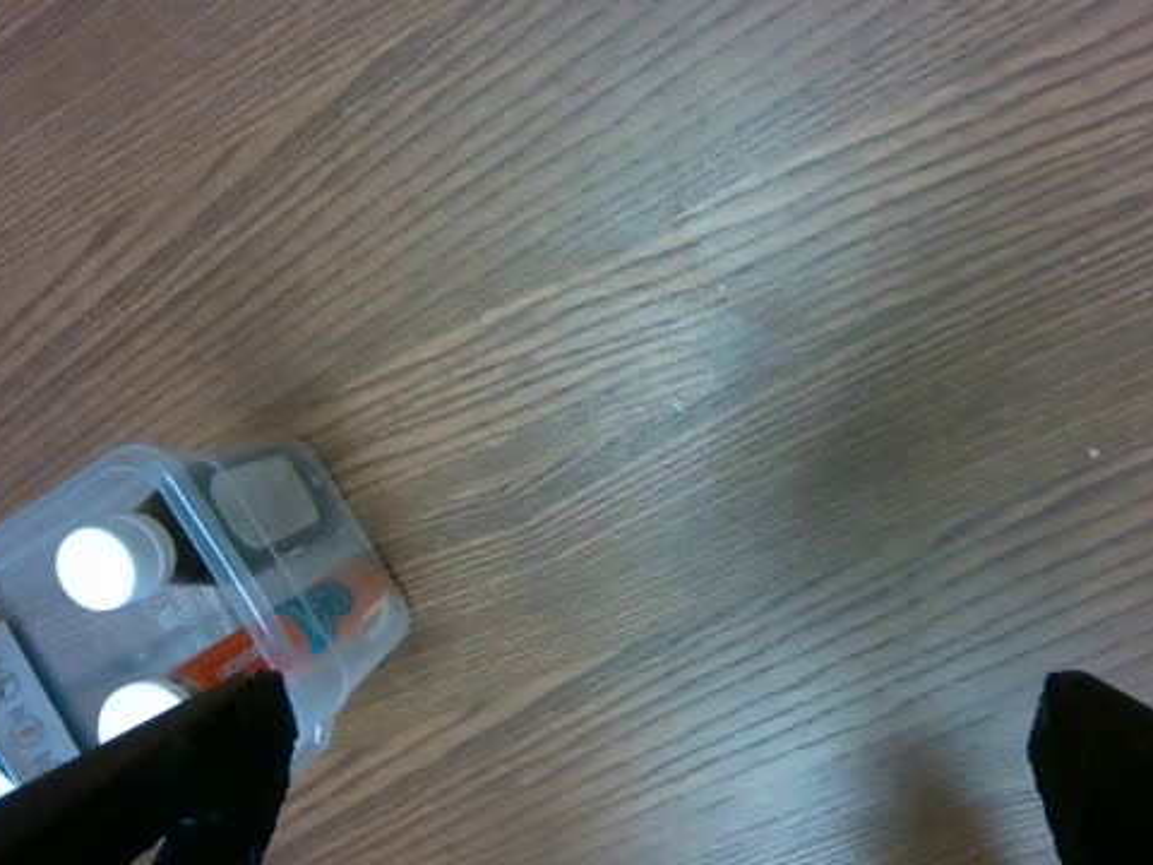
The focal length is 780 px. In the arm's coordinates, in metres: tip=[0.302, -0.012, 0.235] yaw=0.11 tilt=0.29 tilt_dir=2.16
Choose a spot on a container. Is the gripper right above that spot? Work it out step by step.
Container: at (291, 604)
Going straight down, the gripper lands at: (734, 414)
Offset right in the picture ~ -0.165 m
Offset up in the picture ~ -0.067 m
Picture right, in the arm's axes = (cos(yaw), sin(yaw)) = (cos(0.11), sin(0.11)) = (0.994, 0.110)
Picture up, in the arm's axes = (-sin(yaw), cos(yaw)) = (-0.110, 0.994)
Move = offset right * picture right + offset up * picture up = -0.165 * (0.994, 0.110) + (-0.067) * (-0.110, 0.994) = (-0.157, -0.085) m
Goal = tip + move = (0.302, -0.012) + (-0.157, -0.085) = (0.145, -0.097) m
Distance to move = sqrt((-0.157)**2 + (-0.085)**2) = 0.179 m
Lined up (within 0.02 m)? 0.179 >= 0.02, so no
